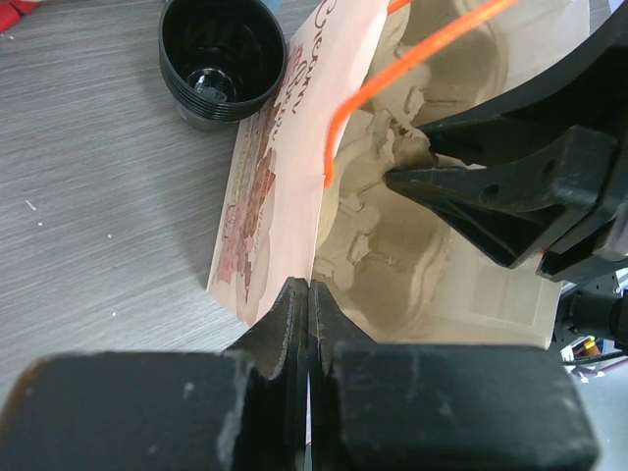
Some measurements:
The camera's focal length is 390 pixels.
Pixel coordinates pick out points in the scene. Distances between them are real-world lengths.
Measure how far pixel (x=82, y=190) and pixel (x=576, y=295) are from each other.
65.7 cm.

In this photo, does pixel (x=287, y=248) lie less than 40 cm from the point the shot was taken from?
Yep.

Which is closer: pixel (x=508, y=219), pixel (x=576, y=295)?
Pixel (x=508, y=219).

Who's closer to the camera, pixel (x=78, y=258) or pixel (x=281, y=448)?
Pixel (x=281, y=448).

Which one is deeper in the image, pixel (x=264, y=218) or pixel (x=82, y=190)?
Pixel (x=82, y=190).

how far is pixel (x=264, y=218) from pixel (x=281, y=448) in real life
15.3 cm.

